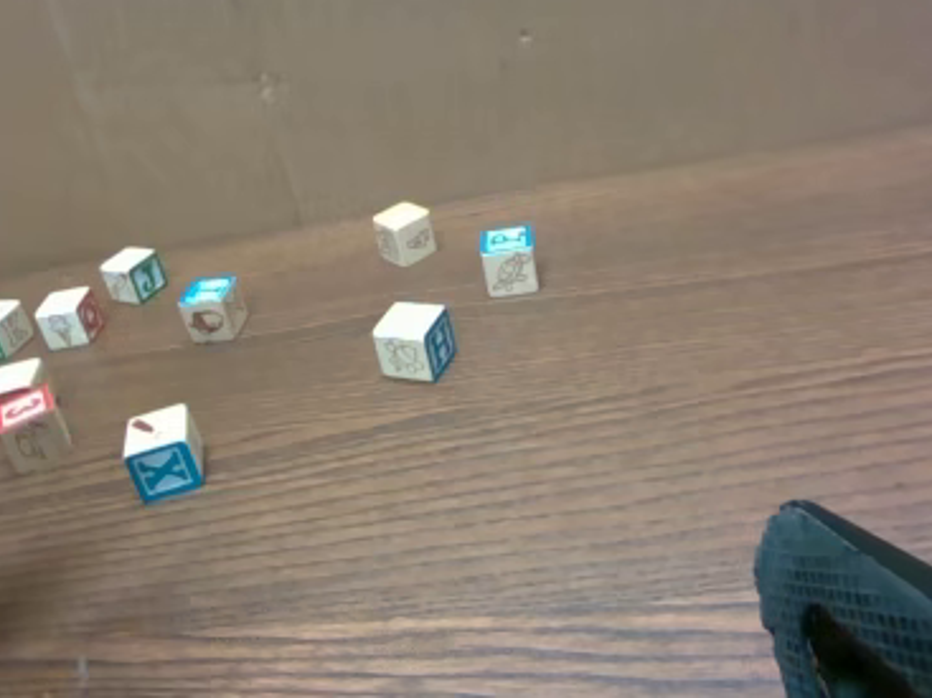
Question: How far are the pincers' tips from the blue-mark cube at 161,432?
Options: 687 millimeters | 323 millimeters
Answer: 323 millimeters

